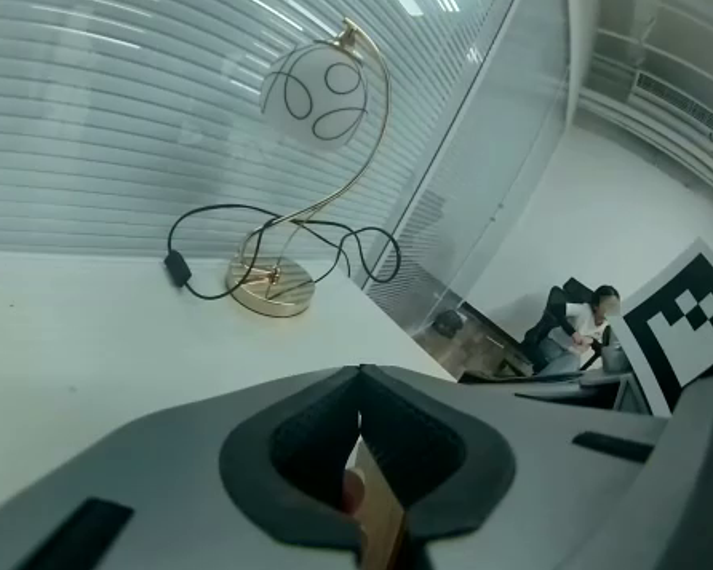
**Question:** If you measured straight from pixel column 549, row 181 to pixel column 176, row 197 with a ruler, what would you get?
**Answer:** 288.0 cm

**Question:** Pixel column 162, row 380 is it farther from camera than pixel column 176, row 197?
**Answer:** No

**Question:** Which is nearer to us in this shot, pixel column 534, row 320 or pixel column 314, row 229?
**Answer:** Pixel column 314, row 229

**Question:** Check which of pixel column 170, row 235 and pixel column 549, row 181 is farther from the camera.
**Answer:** Pixel column 549, row 181

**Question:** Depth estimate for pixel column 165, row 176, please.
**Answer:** 27.2 cm

